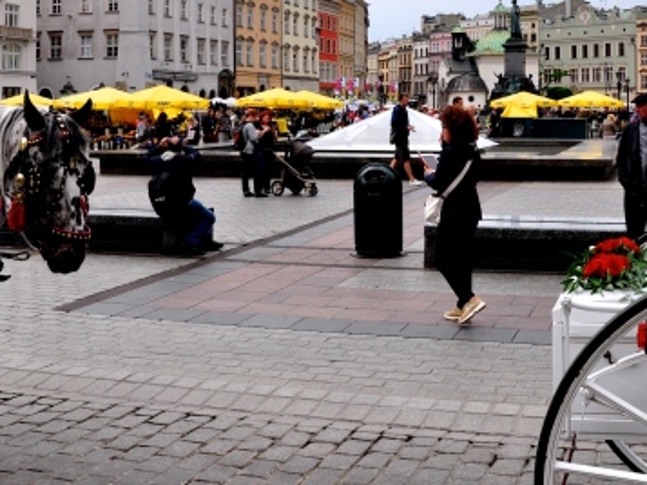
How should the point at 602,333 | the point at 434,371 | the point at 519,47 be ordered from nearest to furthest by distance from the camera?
the point at 602,333 → the point at 434,371 → the point at 519,47

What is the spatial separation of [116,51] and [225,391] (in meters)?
71.6

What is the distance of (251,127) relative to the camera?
21963 millimetres

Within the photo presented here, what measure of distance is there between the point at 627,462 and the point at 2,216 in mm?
3288

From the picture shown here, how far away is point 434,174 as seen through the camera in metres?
9.12

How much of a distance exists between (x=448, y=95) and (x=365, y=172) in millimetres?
63057

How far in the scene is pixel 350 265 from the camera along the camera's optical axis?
40.4ft

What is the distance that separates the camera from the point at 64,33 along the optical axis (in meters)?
76.4

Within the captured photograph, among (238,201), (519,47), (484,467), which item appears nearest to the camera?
(484,467)

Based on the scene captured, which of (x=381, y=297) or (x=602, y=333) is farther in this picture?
(x=381, y=297)

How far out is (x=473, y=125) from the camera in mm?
9040

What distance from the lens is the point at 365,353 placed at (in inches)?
310

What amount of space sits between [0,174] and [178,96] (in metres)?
33.5

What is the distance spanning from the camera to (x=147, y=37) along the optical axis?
249ft

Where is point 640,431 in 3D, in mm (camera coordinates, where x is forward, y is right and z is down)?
(3661, 1089, 651)

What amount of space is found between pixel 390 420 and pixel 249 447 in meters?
0.88

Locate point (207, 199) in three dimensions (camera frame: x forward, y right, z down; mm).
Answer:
(21009, -2223, -819)

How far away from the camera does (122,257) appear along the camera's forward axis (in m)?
13.1

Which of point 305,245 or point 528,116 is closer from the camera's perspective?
point 305,245

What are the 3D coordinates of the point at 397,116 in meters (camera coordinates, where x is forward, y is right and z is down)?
(22.59, 1.56, -2.63)

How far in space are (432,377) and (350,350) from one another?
3.36 feet

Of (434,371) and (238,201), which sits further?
(238,201)

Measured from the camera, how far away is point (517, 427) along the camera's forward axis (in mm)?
5871
